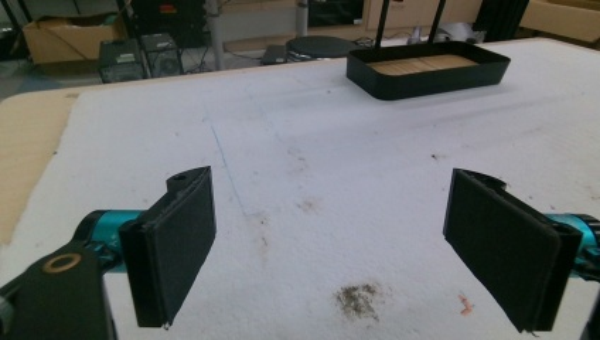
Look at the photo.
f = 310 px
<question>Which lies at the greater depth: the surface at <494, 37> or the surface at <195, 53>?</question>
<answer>The surface at <195, 53>.</answer>
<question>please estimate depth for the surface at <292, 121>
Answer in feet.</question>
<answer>Approx. 1.0 feet.</answer>
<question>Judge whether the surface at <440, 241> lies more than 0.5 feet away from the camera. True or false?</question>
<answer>True.</answer>
